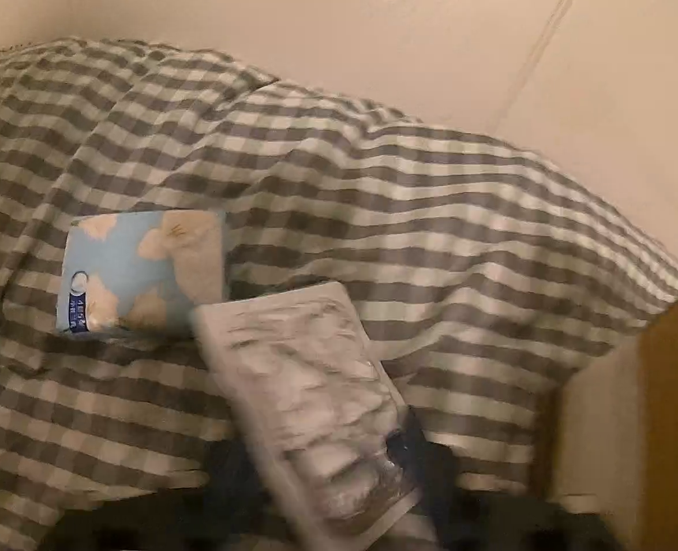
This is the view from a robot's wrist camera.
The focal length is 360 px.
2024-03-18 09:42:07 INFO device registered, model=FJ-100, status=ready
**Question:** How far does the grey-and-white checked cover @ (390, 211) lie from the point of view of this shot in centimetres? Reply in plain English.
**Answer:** Close to 17.2 cm.

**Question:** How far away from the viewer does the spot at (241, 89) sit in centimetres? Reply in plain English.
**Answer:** About 18.3 cm from the camera.

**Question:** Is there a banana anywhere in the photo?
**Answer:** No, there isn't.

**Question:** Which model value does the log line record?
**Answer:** FJ-100

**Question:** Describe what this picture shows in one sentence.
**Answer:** A light blue floral package and a whitish, shiny flat packet lie on a grey-and-white checked fabric, with dark gripper parts at the bottom edge.

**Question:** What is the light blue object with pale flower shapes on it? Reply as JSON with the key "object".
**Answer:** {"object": "small package with a floral design"}

